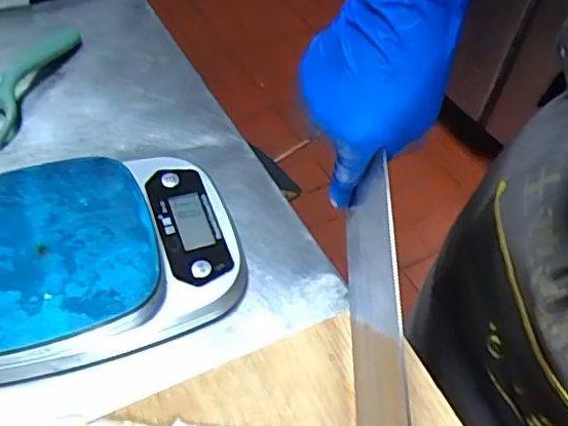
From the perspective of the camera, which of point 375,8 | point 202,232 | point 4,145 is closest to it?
point 375,8

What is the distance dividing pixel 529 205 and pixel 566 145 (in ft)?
0.141

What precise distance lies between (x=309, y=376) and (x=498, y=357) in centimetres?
17.1

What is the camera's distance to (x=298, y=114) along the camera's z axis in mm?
1496

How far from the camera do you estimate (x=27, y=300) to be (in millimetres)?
354

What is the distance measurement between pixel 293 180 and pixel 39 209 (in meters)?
1.027

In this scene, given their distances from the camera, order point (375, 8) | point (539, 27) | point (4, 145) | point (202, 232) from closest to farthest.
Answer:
point (375, 8) < point (202, 232) < point (4, 145) < point (539, 27)

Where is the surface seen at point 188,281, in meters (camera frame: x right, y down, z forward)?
(-0.063, 0.045, 0.390)

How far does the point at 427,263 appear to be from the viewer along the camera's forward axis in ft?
4.364

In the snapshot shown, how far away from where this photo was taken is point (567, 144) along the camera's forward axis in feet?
1.125

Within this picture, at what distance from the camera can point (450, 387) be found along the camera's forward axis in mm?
520

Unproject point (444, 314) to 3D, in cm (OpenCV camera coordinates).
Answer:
(14.1, 8.9, 51.6)

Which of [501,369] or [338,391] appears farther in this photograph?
[501,369]

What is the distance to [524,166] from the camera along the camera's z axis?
367 millimetres

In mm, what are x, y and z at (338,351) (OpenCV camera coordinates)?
(33, 85, 362)

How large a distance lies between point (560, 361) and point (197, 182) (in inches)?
10.59

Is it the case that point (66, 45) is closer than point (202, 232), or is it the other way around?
point (202, 232)

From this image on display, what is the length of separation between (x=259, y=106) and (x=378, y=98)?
1169mm

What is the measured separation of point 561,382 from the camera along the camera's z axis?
0.326 meters

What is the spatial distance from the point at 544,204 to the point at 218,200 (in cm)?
22.0

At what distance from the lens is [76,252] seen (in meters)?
0.377

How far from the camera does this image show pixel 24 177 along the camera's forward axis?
0.408 meters
